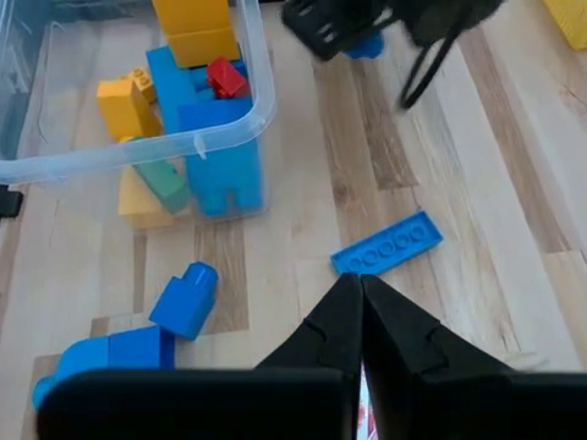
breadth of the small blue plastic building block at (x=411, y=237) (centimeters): 3.4
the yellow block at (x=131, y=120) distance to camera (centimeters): 36.7
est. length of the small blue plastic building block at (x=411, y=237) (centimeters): 9.8
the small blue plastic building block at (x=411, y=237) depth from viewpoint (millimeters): 354
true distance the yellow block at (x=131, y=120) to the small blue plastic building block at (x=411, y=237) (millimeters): 279
